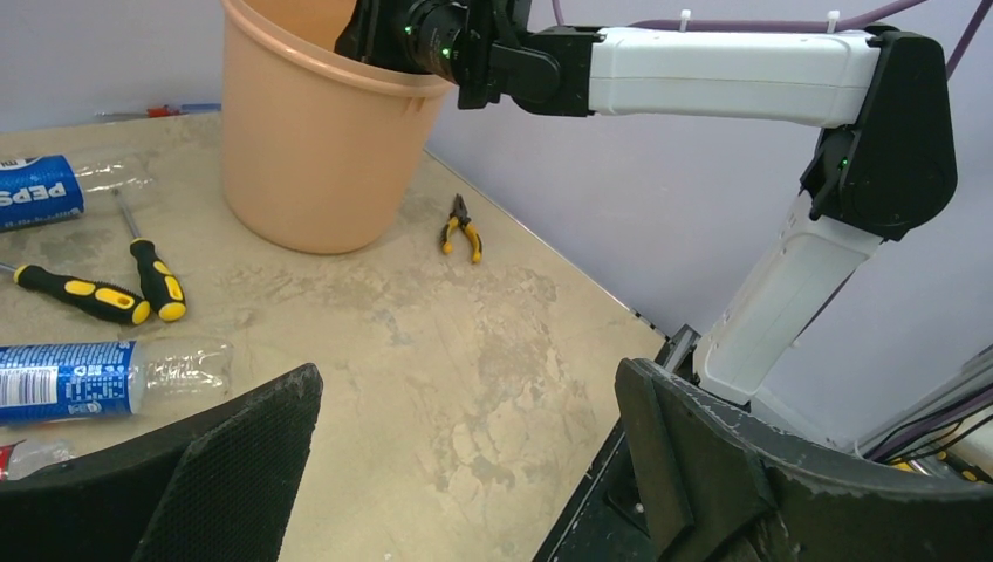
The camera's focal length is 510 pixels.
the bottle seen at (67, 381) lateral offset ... Left by 29.2 centimeters.
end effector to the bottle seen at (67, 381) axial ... 9.8 centimeters.
